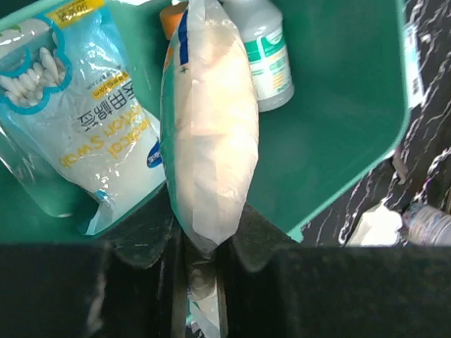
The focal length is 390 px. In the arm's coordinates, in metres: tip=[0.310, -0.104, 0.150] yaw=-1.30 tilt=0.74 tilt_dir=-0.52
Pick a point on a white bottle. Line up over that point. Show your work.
White bottle: pixel (254, 14)
Where the gripper would land: (110, 102)
Error right in the picture ≈ 0.092 m
Error up in the picture ≈ 0.049 m
Picture right, in the arm's axes = (cos(yaw), sin(yaw)) = (cos(-1.30), sin(-1.30)) = (0.267, -0.964)
Picture up, in the arm's axes = (-sin(yaw), cos(yaw)) = (0.964, 0.267)
Move = error right × picture right + error up × picture up = 0.092 × (0.267, -0.964) + 0.049 × (0.964, 0.267) = (0.072, -0.076) m
Goal = tip + move = (0.310, -0.104) + (0.072, -0.076) = (0.382, -0.180) m
Length of the move = √(0.072² + (-0.076)²) = 0.105 m
Lined up before the move (within 0.02 m)? 0.105 ≥ 0.02, so no
